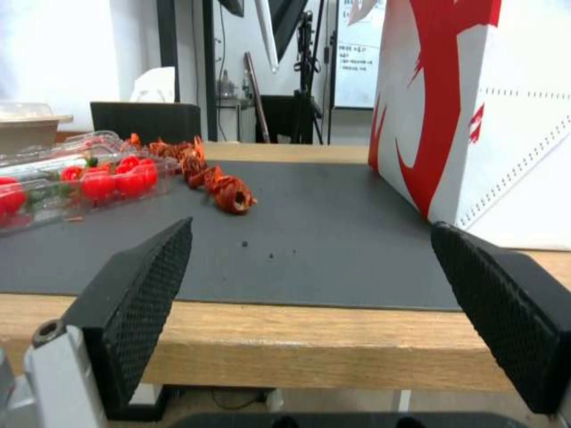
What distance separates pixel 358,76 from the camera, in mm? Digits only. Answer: 2523
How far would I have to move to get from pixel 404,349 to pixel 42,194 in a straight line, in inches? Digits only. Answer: 13.0
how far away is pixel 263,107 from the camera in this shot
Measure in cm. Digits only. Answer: 275.0
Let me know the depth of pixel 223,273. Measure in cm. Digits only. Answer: 21.0
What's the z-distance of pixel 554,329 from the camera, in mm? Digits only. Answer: 71
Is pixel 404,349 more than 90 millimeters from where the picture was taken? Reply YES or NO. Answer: YES
